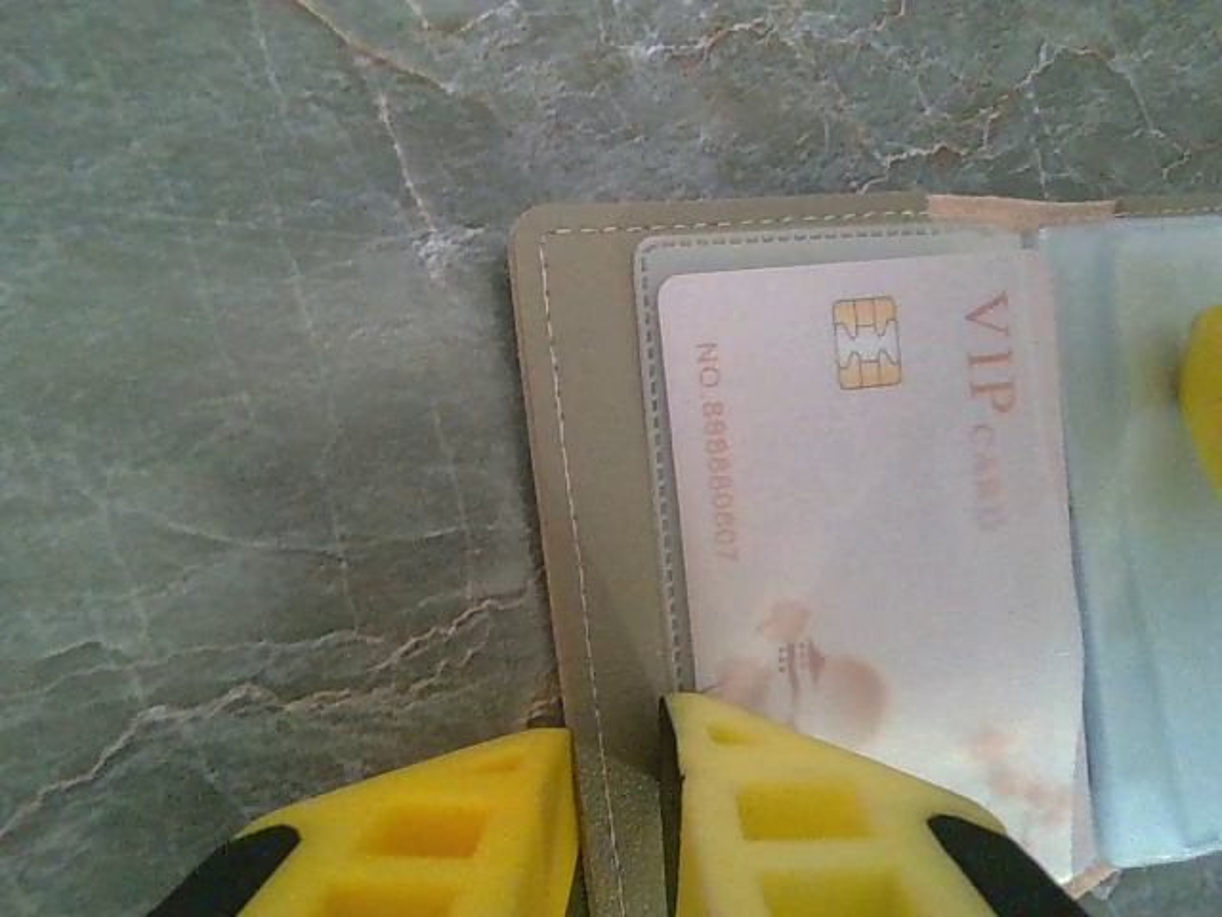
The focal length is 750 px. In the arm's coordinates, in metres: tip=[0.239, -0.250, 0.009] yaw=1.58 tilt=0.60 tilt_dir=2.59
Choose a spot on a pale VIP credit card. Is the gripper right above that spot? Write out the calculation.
Pale VIP credit card: pixel (860, 518)
Going straight down, the gripper lands at: (610, 737)
Gap right in the image ≈ 0.032 m
Gap up in the image ≈ 0.027 m
Image right, in the arm's axes = (cos(yaw), sin(yaw)) = (cos(1.58), sin(1.58)) = (-0.009, 1.000)
Image up, in the arm's axes = (-sin(yaw), cos(yaw)) = (-1.000, -0.009)
Move = gap right × image right + gap up × image up = 0.032 × (-0.009, 1.000) + 0.027 × (-1.000, -0.009) = (-0.027, 0.032) m
Goal = tip + move = (0.239, -0.250) + (-0.027, 0.032) = (0.212, -0.218) m
Length of the move = √((-0.027)² + 0.032²) = 0.042 m
Lined up (within 0.02 m)? 0.042 ≥ 0.02, so no
